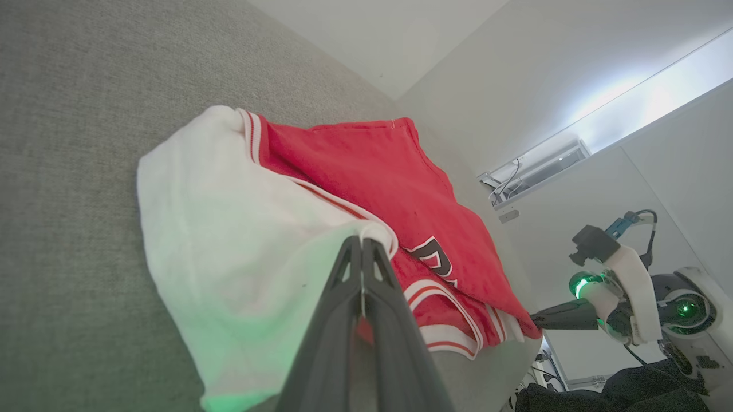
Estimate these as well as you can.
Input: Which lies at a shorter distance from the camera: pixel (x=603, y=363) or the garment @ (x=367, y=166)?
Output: the garment @ (x=367, y=166)
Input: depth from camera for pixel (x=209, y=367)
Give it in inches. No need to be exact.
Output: ~4 inches
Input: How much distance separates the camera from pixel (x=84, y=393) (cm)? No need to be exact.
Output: ~9 centimeters
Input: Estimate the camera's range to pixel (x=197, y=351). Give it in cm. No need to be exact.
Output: ~11 centimeters
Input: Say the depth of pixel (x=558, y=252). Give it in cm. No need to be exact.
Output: ~116 centimeters
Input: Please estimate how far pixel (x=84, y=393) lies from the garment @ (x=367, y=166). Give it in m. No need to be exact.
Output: ~0.21 meters
